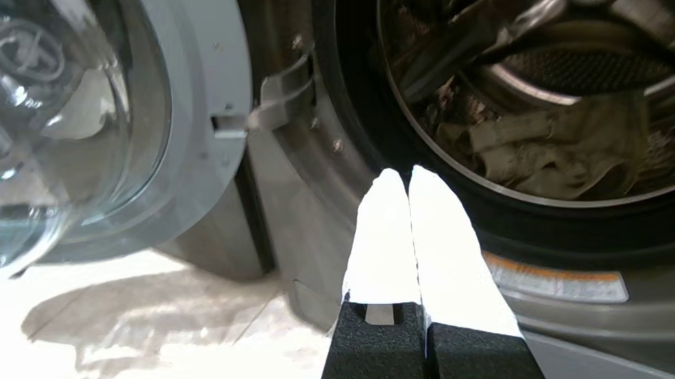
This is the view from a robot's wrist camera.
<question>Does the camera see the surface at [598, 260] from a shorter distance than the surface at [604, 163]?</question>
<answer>Yes</answer>
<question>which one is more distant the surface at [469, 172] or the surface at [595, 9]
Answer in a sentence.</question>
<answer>As for the surface at [469, 172] and the surface at [595, 9], the farther away is the surface at [595, 9].</answer>
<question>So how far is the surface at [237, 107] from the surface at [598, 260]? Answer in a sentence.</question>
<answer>From the surface at [237, 107] to the surface at [598, 260] it is 38.2 cm.</answer>
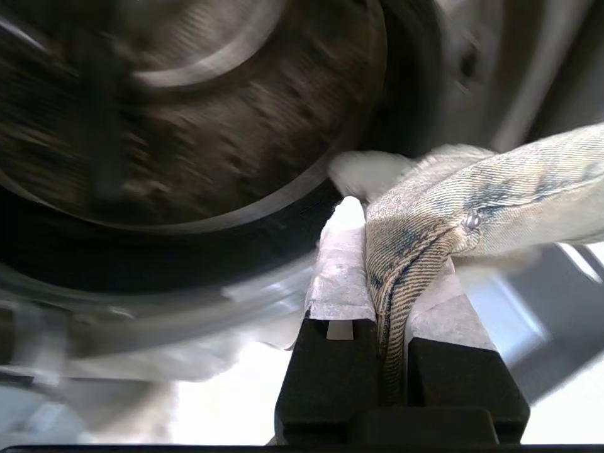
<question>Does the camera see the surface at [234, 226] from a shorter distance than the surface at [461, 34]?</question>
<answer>No</answer>
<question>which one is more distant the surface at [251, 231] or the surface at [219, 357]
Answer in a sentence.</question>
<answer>As for the surface at [251, 231] and the surface at [219, 357], the farther away is the surface at [219, 357].</answer>
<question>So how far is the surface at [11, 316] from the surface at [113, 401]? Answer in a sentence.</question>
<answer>From the surface at [11, 316] to the surface at [113, 401] it is 47.1 cm.</answer>
